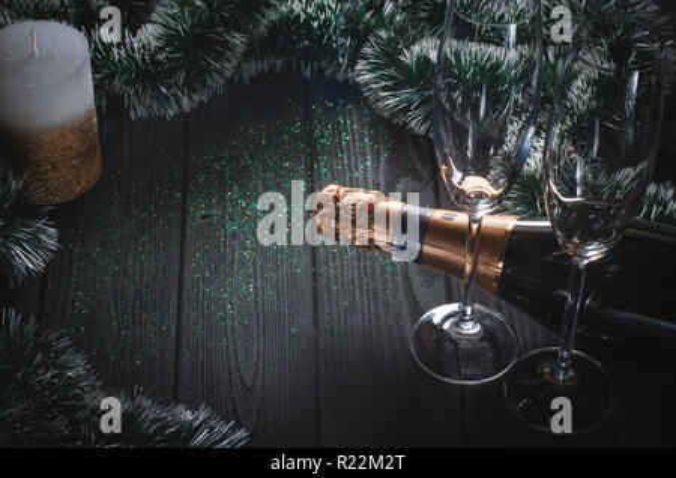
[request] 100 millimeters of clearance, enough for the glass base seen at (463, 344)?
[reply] Yes
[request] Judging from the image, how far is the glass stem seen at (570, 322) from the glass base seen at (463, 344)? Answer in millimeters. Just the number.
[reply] 77
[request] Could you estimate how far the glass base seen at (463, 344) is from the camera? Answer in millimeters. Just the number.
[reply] 848
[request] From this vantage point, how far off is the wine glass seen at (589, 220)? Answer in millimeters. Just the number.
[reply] 739
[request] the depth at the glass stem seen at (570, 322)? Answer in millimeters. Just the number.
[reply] 798
